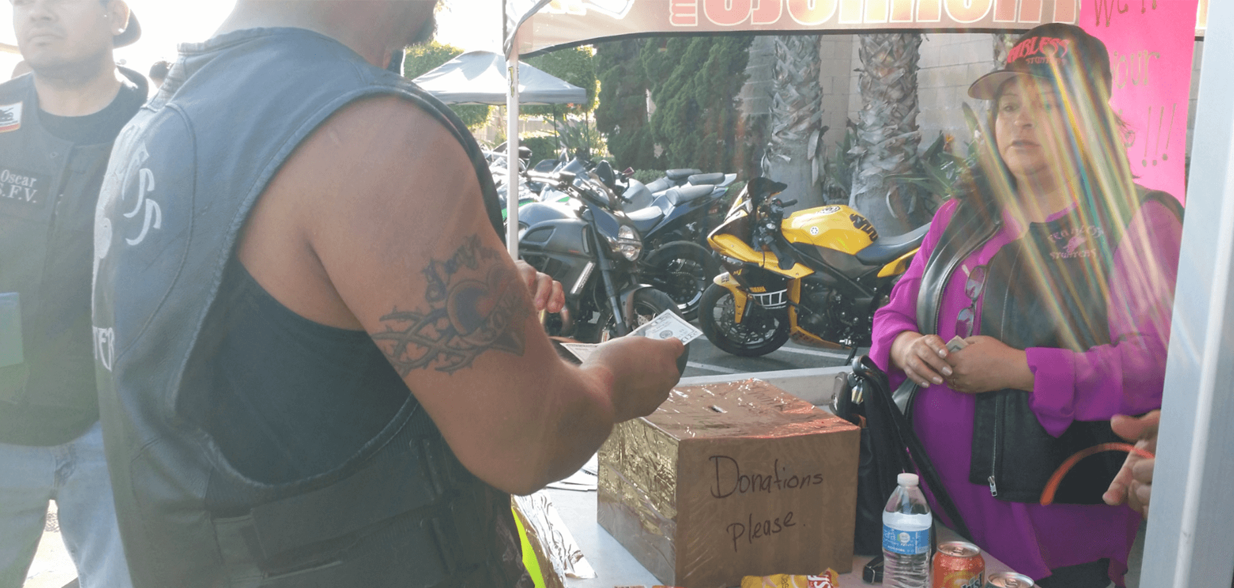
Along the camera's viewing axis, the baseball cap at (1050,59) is 1.85m out.
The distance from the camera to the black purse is 1.69m.
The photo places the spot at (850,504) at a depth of 1.61m.
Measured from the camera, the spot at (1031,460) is 1.78m away.
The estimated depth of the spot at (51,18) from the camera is 1.87m.
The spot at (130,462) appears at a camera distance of 1.07m.
